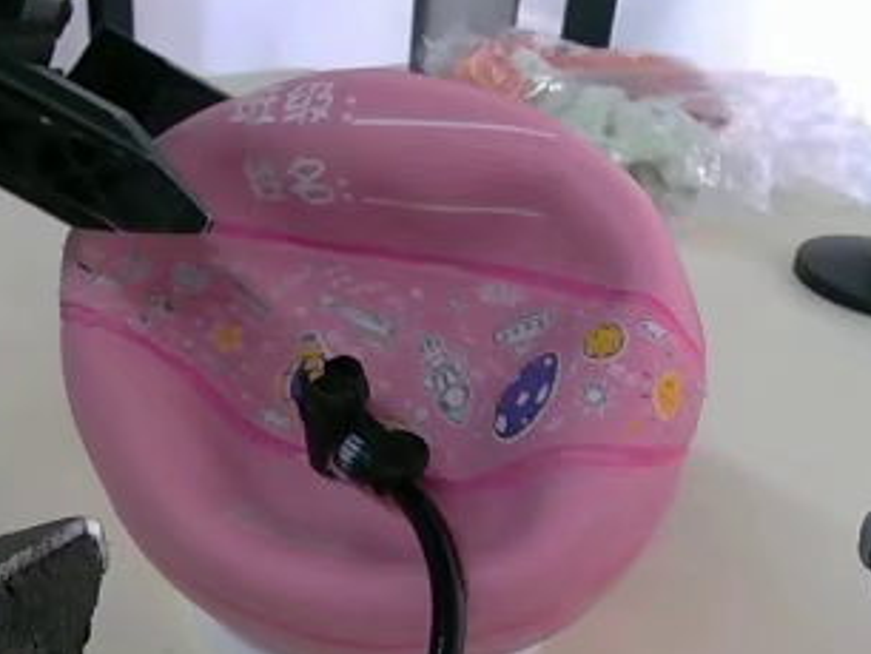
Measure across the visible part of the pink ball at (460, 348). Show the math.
True size: about 14.8 cm
Edges: (98, 469), (684, 274)
Apparent size = sqrt((684 - 98)^2 + (469 - 274)^2) = 618 px
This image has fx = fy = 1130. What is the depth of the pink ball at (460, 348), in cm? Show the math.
Depth = focal length * true size / apparent size = 1130 * 14.8 / 618 = 27.1 cm
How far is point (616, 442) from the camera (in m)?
0.24
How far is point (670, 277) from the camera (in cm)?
25.4
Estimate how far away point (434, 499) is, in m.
0.26
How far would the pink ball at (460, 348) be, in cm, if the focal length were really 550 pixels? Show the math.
Depth = focal length * true size / apparent size = 550 * 14.8 / 618 = 13.2 cm
